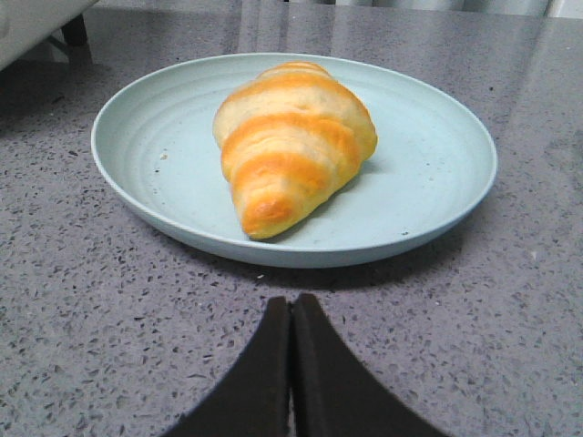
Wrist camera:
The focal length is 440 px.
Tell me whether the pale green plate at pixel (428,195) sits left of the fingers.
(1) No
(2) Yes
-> (1) No
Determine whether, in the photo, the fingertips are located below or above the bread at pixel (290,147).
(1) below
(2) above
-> (1) below
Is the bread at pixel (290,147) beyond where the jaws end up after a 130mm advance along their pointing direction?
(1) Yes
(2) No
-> (2) No
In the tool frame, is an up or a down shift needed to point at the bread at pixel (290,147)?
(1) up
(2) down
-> (1) up
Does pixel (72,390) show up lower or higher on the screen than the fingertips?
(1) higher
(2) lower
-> (2) lower
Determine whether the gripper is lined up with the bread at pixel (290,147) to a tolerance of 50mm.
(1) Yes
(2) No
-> (1) Yes
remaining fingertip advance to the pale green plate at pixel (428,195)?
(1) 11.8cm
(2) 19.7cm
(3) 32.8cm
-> (1) 11.8cm
